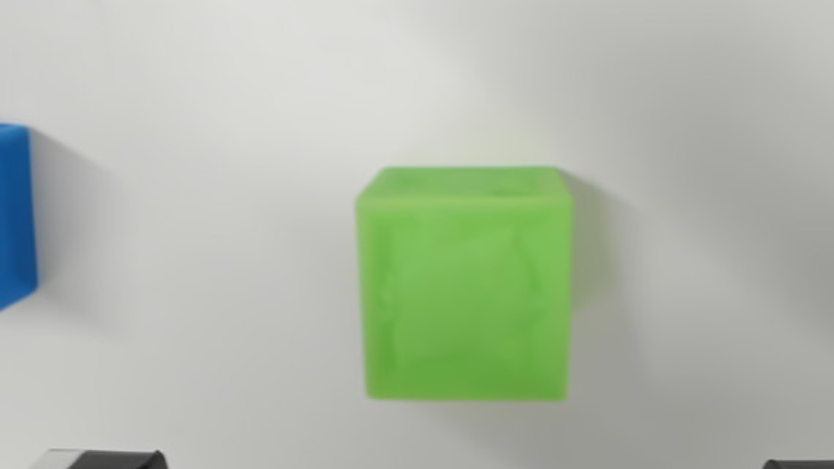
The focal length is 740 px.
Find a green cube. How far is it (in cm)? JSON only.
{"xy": [463, 246], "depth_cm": 18.7}
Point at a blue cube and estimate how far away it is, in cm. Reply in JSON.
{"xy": [18, 231], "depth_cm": 22.7}
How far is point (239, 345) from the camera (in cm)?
24.6
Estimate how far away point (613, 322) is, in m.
0.244
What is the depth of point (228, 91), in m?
0.223
